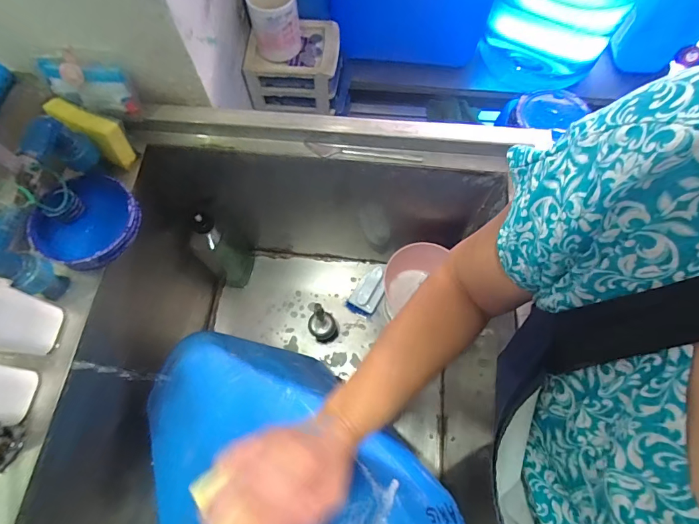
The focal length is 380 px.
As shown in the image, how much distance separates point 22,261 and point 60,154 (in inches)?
5.84

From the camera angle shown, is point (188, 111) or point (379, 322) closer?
point (188, 111)

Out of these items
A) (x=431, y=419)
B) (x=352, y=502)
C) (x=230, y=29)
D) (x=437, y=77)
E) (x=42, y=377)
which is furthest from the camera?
(x=437, y=77)

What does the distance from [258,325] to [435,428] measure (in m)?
0.426

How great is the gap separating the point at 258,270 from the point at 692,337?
0.798m

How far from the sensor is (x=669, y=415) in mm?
179

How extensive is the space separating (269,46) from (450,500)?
0.747 meters

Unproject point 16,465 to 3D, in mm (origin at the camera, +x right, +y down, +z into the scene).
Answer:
(-348, 212, 397)

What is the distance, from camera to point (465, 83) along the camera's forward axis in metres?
0.873

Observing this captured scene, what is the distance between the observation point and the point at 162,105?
20.73 inches

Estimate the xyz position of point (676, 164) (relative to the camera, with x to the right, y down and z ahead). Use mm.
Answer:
(155, -46, 181)

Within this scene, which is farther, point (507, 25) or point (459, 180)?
point (507, 25)

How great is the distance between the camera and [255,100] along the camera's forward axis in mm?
740

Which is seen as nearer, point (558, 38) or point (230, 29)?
point (230, 29)

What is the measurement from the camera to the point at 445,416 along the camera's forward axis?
30.77 inches

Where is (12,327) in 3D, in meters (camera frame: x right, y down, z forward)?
(-0.341, 0.066, 0.386)

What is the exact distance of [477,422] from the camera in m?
0.775

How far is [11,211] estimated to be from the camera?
38.7 cm

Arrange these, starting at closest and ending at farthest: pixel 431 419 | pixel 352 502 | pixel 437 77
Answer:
1. pixel 352 502
2. pixel 431 419
3. pixel 437 77

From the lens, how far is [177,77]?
1.697 feet

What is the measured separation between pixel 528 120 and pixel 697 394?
49.5 centimetres

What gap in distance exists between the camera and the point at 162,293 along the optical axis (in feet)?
2.508

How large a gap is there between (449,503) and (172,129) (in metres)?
0.613
